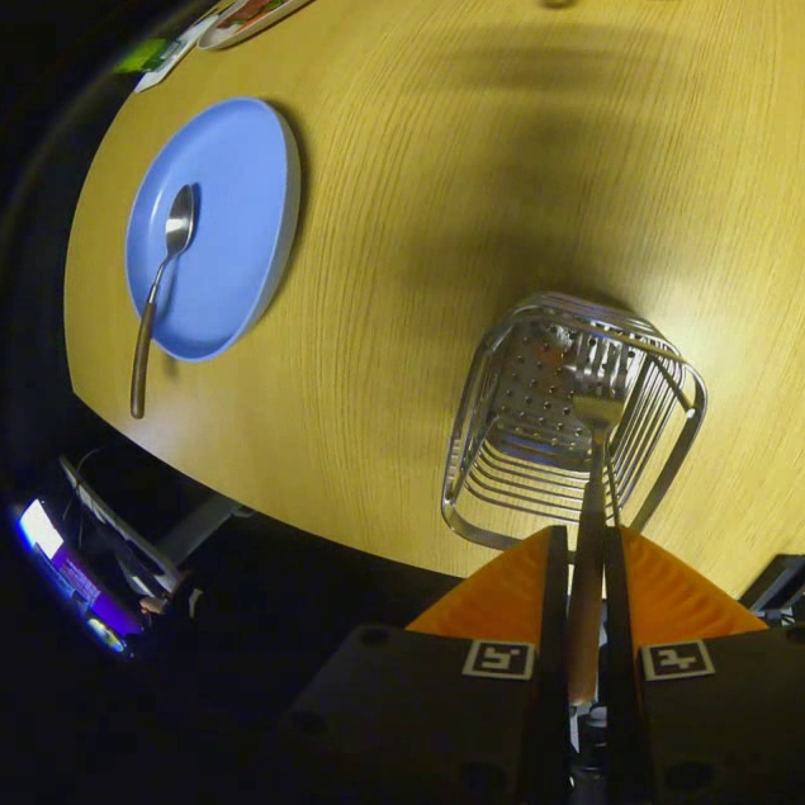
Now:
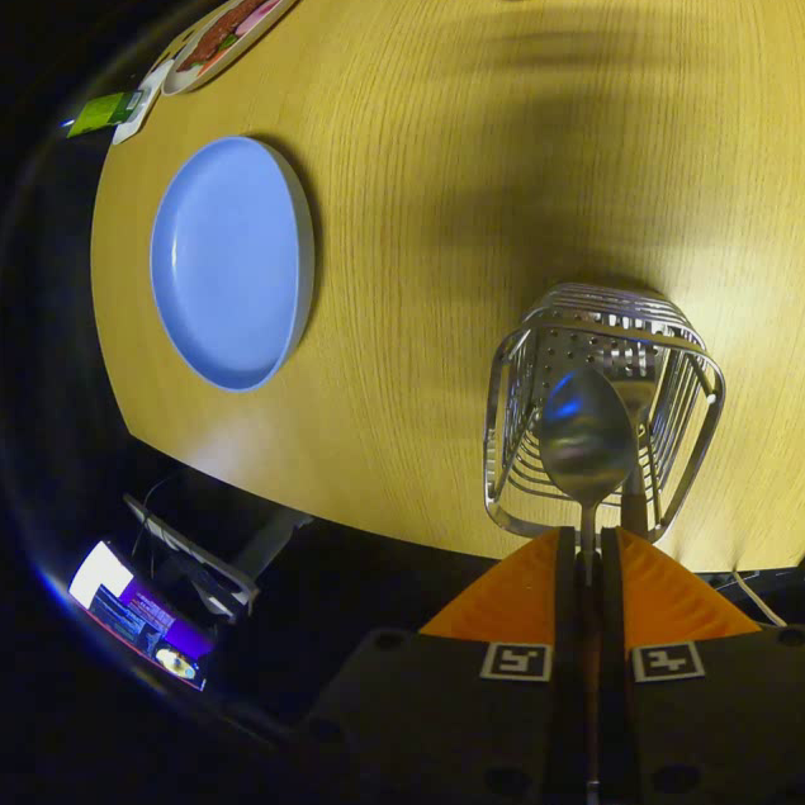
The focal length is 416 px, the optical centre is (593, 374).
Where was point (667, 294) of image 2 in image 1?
[644, 316]
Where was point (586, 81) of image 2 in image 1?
[601, 97]
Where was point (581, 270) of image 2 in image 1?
[561, 281]
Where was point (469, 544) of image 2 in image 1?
[405, 552]
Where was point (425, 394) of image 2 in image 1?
[379, 390]
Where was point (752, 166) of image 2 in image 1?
[744, 201]
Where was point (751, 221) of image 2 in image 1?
[734, 253]
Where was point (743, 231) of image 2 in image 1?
[725, 262]
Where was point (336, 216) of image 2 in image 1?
[326, 192]
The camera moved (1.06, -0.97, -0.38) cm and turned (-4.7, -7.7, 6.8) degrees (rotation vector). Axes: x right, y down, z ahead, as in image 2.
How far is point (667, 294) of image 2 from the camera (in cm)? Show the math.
In image 1: (644, 316)
Lens distortion: too large to triangulate
Estimated depth ≈ 22.1 cm
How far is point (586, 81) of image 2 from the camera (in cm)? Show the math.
In image 1: (601, 97)
Lens distortion: too large to triangulate
Estimated depth ≈ 17.1 cm
